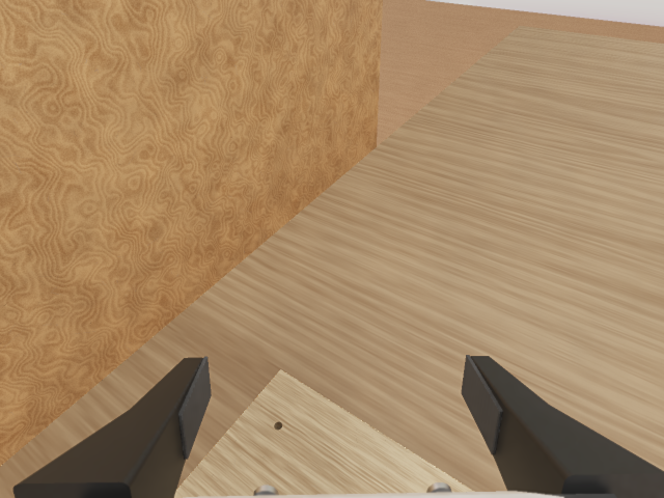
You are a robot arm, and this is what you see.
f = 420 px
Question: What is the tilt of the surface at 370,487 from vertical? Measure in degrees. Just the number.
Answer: 90

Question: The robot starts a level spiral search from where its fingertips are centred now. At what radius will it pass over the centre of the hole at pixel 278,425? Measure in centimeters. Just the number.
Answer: 4

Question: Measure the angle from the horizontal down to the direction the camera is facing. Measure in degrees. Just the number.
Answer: 42

